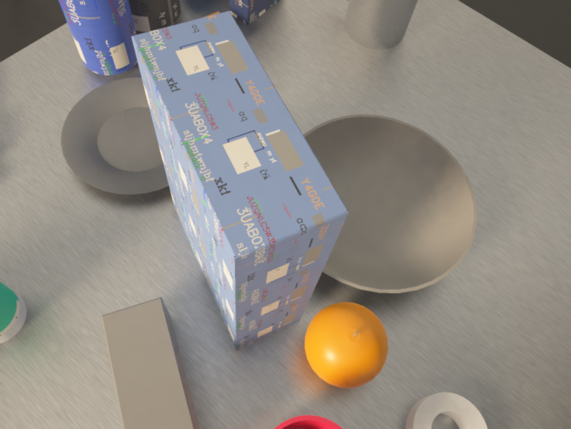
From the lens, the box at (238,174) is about 238 mm away.
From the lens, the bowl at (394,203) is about 481 mm away.
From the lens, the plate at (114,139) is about 486 mm away.
